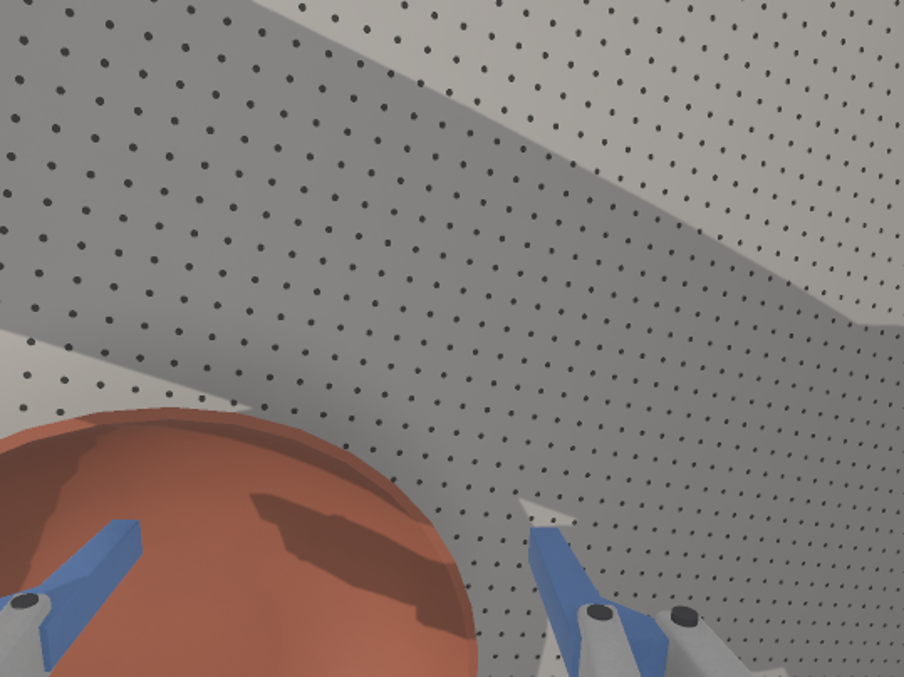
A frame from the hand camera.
Query: Compute the lateral displacement of the bowl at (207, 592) from the center of the fingertips. Tell me briefly.
Result: Should be 45 mm to the left.
Query: how much do we translate the arm in the plane perpendicular to the gripper's axis to target the point at (274, 218)
Reply in plain English.
Result: 21 mm to the left and 74 mm up, then it's aligned.
Query: The point at (319, 361), left or right of the fingertips, and how much? Tell me briefly.
Result: It comes to 10 mm to the left.
Query: how far in front of the tool tip is the bowl, along the approach
Tell me briefly.
Result: About 43 mm.
Query: remaining end effector advance to the point at (274, 218)? Tell me briefly.
Result: I'd say 56 mm.
Query: According to the camera on the gripper, do we move up or down to point at the bowl? Tell me briefly.
Result: Down in the wrist-cam view.
Query: alignment move for the point at (374, 277)? Tell me briefly.
Result: 7 mm to the right and 57 mm up.
